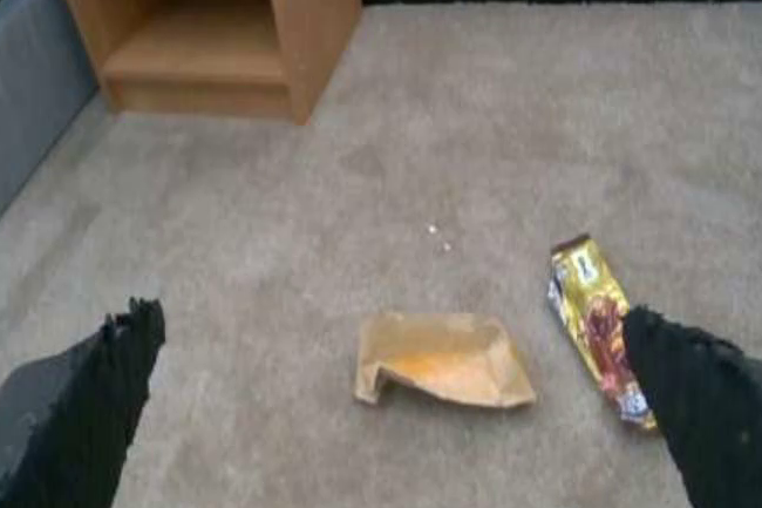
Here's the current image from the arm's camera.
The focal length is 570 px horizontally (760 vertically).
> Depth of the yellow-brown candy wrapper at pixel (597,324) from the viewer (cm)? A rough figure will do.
Roughly 60 centimeters.
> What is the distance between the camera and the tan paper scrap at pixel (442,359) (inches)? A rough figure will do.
Roughly 22 inches.
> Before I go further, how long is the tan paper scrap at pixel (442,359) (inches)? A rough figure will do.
Roughly 6 inches.
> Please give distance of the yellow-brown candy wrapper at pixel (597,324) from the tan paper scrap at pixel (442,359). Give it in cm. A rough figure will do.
Roughly 18 centimeters.
